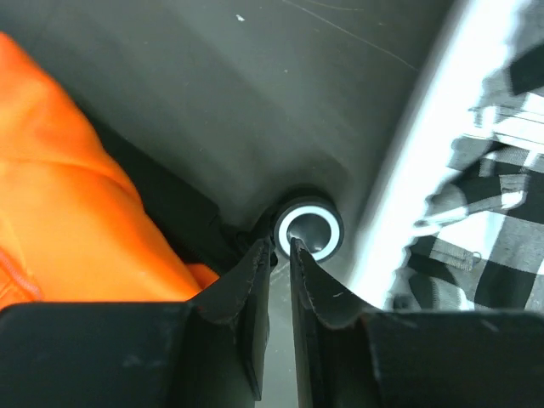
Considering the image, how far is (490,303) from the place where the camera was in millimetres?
287

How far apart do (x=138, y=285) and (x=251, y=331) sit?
10.3cm

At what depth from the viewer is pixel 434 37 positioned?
24.1 centimetres

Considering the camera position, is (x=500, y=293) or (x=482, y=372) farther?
(x=500, y=293)

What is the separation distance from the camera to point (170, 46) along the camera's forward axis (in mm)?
259

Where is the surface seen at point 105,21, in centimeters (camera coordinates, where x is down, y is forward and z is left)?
(-14.3, 25.7, 13.4)

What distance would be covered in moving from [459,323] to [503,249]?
297 mm

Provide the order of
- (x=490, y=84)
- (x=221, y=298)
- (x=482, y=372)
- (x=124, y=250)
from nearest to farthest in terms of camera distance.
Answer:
(x=482, y=372) < (x=221, y=298) < (x=124, y=250) < (x=490, y=84)

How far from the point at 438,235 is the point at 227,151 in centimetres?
19.0

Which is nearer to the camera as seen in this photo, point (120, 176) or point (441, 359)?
point (441, 359)

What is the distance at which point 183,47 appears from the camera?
258 millimetres

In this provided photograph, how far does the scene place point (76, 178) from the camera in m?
0.15

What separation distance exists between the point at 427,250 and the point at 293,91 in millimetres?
173

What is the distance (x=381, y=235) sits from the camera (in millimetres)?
282

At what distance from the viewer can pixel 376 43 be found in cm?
24.6

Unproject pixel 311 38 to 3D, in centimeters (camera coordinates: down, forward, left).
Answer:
(-12.5, 24.9, -2.6)

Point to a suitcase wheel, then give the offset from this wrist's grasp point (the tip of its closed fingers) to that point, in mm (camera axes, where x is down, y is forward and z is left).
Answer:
(308, 228), offset (-1, 101, -23)

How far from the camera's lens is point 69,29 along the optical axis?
0.856ft
